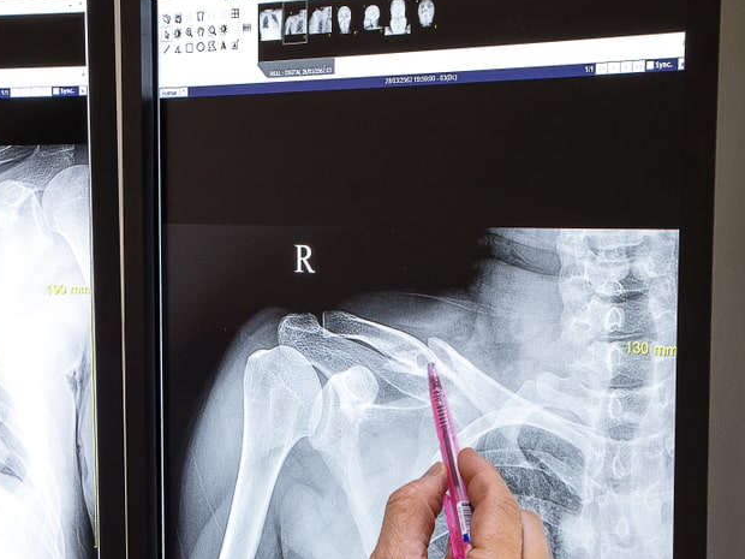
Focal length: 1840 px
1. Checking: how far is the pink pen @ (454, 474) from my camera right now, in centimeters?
I'd estimate 94 centimeters.
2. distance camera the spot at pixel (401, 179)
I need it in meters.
About 0.98 meters from the camera.
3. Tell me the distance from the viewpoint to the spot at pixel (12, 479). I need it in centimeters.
That's 113 centimeters.
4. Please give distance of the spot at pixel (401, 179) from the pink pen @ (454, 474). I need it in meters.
Estimated: 0.16 meters.
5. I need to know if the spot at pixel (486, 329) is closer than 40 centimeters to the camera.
no
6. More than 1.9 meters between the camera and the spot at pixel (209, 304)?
no
